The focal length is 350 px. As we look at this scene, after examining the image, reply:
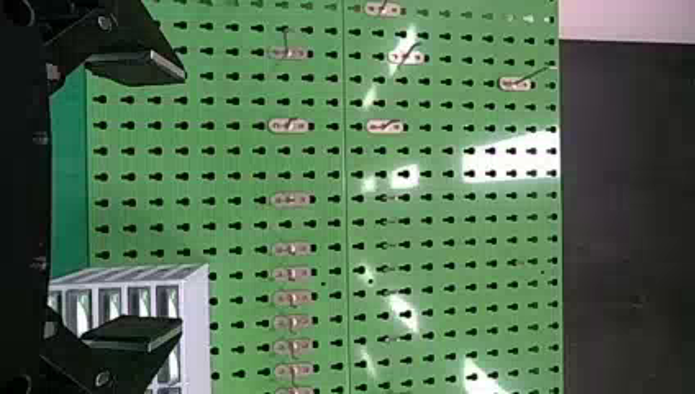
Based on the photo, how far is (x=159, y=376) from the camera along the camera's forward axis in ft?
1.790

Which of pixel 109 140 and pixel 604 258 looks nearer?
pixel 109 140

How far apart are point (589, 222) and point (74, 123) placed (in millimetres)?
2061

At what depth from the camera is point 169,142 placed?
69.3cm

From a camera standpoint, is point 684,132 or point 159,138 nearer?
point 159,138

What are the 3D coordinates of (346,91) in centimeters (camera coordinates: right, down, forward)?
(0.0, -22.6, 73.9)

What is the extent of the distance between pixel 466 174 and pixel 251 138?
1.544ft

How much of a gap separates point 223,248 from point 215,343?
7.54 inches

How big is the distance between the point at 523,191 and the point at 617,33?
4.445 ft

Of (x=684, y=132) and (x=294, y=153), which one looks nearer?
(x=294, y=153)

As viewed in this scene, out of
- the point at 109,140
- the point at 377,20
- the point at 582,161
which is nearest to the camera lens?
the point at 109,140

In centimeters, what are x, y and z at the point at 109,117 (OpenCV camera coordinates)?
(-45.9, -15.9, 67.8)

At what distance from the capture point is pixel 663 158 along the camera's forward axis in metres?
1.799

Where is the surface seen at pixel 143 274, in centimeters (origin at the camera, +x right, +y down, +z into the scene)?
(-34.6, 12.8, 59.8)

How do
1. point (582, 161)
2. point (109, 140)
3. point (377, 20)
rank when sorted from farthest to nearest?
point (582, 161) > point (377, 20) > point (109, 140)

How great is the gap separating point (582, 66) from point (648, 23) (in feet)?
0.934

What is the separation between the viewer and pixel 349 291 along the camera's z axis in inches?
29.14

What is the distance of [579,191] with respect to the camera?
5.727ft

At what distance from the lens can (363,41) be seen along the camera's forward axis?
74.2cm

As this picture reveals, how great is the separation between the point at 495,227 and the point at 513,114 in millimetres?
256

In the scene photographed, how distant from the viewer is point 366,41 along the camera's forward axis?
74.3 cm

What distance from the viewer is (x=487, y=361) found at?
783mm

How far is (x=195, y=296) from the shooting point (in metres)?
0.616
